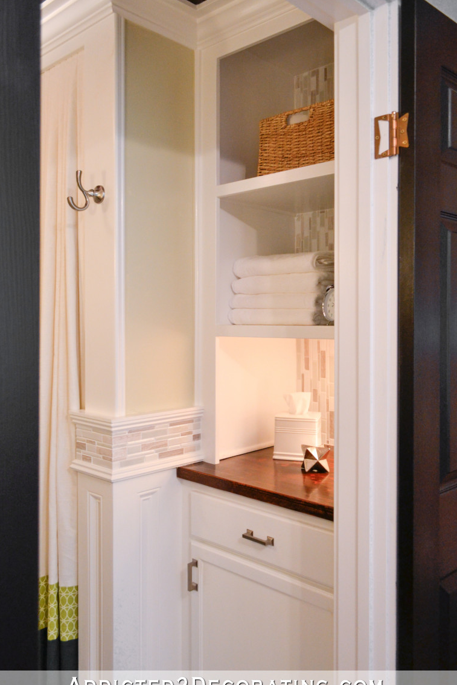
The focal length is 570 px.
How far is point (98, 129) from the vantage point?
1622 mm

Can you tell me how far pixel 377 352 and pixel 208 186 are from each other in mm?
926

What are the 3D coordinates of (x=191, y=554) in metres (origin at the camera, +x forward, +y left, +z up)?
(1.73, 0.11, -0.64)

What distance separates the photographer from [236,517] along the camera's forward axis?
1.59 m

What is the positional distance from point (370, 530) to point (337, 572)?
13 centimetres

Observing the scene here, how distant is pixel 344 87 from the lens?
3.63 ft

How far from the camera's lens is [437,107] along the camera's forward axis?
3.48ft

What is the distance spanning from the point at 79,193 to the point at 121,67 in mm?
396

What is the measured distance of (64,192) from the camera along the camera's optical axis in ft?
5.87

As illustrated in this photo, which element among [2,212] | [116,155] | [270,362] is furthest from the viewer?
[270,362]

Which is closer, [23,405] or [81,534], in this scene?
[23,405]

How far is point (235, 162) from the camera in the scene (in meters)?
1.80

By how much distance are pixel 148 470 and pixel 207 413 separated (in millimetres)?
263

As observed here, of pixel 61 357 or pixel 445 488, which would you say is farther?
pixel 61 357

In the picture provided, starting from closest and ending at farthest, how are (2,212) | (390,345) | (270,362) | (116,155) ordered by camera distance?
(2,212), (390,345), (116,155), (270,362)

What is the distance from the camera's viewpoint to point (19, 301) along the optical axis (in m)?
0.52

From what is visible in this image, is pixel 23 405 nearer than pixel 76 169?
Yes

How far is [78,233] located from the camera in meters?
1.77

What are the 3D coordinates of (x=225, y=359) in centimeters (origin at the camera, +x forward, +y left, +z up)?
(178, 1, -5)

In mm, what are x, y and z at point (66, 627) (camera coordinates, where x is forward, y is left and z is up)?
(1709, 487, -855)

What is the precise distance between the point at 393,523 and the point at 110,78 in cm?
134

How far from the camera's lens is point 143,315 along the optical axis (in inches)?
65.5

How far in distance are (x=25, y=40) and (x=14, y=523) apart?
0.44 meters
